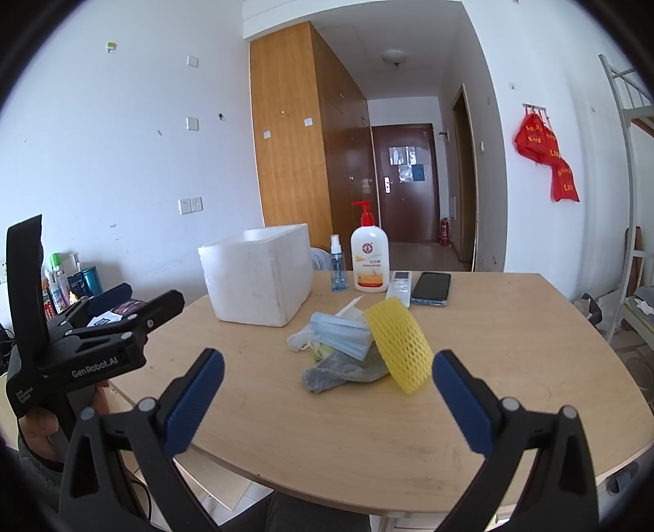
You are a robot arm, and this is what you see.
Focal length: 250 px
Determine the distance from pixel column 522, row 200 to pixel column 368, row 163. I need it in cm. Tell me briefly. About 252.4 cm, straight-line.
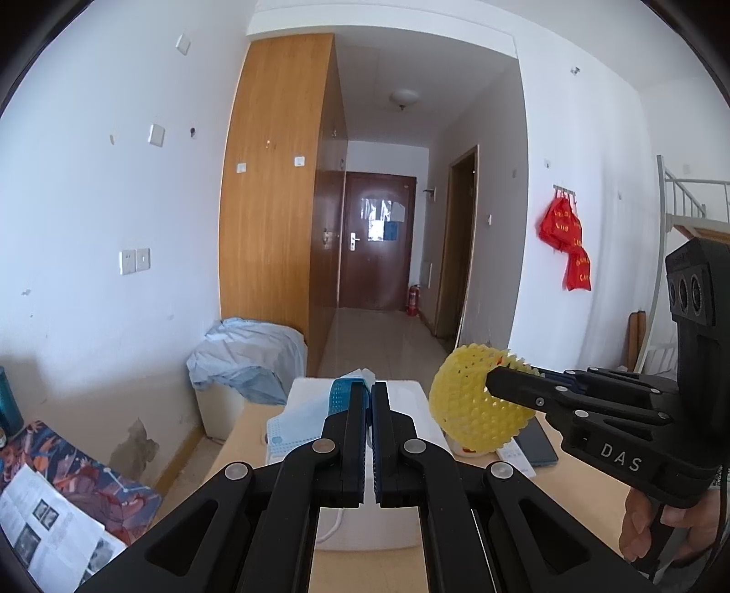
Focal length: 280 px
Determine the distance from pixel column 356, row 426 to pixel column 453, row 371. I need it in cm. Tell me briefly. About 9.2 cm, straight-line.
